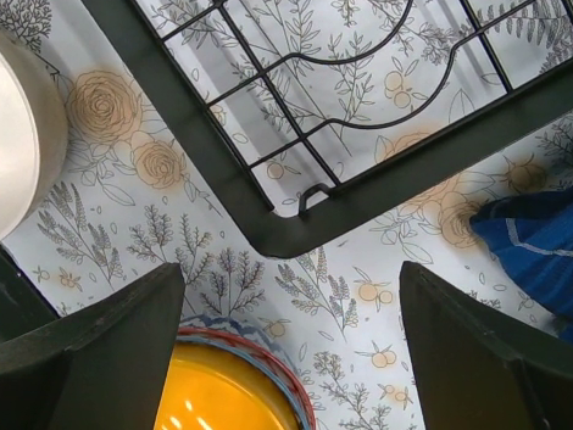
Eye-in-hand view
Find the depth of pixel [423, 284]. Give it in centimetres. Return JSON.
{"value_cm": 12.3}
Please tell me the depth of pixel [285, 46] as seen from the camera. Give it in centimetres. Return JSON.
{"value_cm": 23.8}
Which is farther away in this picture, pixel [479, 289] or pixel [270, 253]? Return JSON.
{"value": "pixel [479, 289]"}
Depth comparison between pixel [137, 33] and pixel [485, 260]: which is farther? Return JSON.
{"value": "pixel [485, 260]"}
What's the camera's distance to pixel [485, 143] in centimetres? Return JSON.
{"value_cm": 19.4}
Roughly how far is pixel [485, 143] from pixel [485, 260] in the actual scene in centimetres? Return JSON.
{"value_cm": 9.5}
